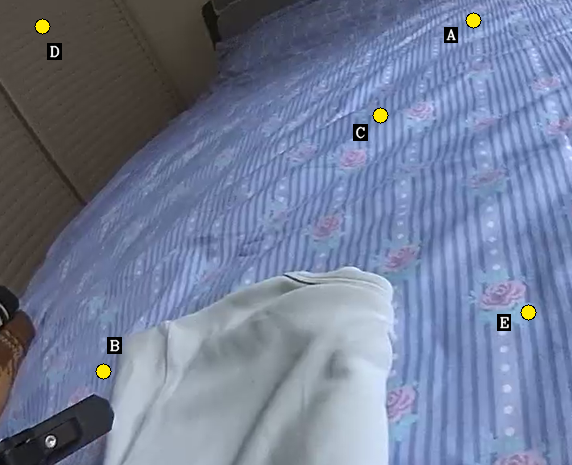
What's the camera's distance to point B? 35.3 centimetres from the camera.
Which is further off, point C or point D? I'd go with point D.
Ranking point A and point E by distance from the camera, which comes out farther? Point A is the more distant one.
